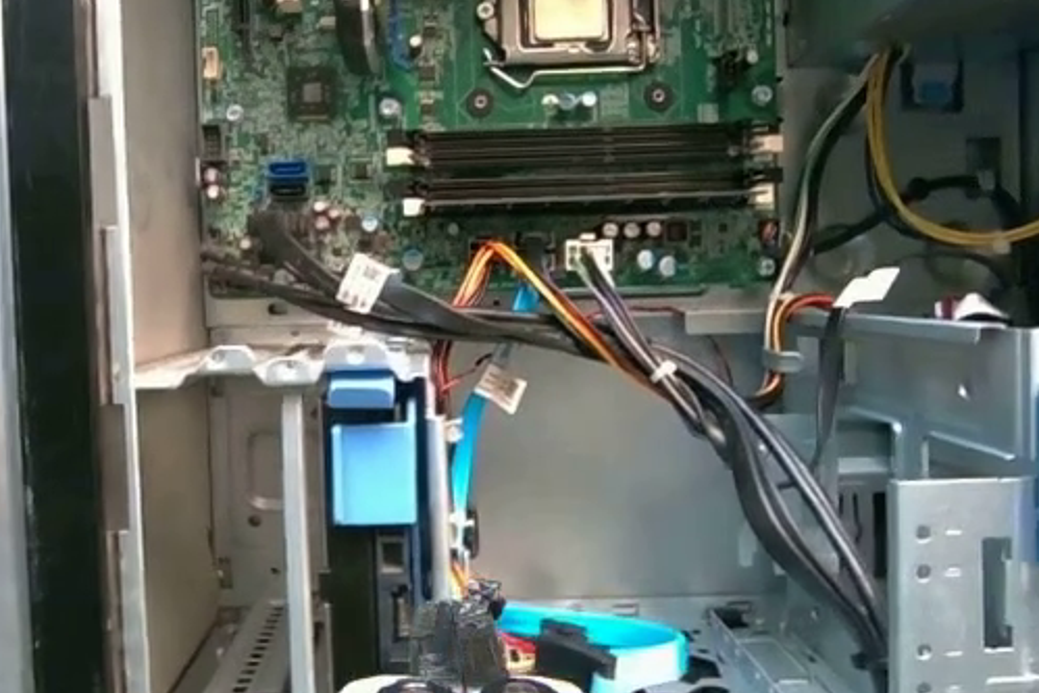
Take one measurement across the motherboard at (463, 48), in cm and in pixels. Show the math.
True size ≈ 24.4 cm
Edges: (200, 48), (777, 48)
Apparent size = 777 - 200 = 577 px
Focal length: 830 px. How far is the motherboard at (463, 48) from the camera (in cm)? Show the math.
Distance = focal length * true size / apparent size = 830 * 24.4 / 577 = 35.1 cm
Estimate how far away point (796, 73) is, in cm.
35.4
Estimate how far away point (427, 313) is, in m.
0.285
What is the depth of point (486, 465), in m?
0.373
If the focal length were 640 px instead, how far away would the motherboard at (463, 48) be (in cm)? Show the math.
Distance = focal length * true size / apparent size = 640 * 24.4 / 577 = 27.1 cm
